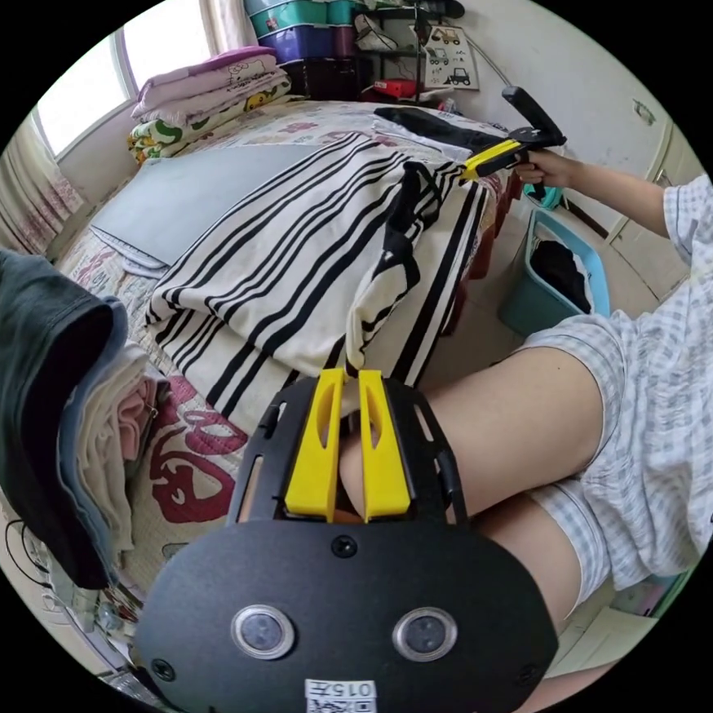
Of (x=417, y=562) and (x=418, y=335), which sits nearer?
(x=417, y=562)

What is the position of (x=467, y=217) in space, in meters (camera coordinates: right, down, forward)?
(0.200, -0.252, 0.344)

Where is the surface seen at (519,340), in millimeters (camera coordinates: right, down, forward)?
(727, -77, 876)

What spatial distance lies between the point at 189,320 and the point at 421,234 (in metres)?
0.374

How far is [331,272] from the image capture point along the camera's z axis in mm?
272

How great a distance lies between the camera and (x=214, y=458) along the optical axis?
0.211 metres

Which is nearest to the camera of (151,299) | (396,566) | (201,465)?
(396,566)

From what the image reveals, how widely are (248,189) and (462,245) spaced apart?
17.93 inches

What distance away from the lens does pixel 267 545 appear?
4.2cm

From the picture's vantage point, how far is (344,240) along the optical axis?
0.964 ft

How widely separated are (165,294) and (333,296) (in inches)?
9.29

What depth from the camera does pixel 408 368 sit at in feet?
0.779

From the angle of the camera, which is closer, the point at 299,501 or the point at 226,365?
the point at 299,501

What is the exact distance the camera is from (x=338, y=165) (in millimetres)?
383

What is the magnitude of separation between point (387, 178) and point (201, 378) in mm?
461

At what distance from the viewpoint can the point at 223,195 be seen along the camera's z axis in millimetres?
398

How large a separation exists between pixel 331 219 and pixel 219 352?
0.816ft

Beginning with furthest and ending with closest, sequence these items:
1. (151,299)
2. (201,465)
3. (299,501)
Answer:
1. (151,299)
2. (201,465)
3. (299,501)

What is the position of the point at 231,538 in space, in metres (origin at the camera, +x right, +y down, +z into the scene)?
(-0.032, 0.046, 0.041)

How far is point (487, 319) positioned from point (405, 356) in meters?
0.872

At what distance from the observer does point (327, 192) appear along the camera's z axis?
340 millimetres

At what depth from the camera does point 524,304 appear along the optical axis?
0.745 metres

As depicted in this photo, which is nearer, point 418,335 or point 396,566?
point 396,566
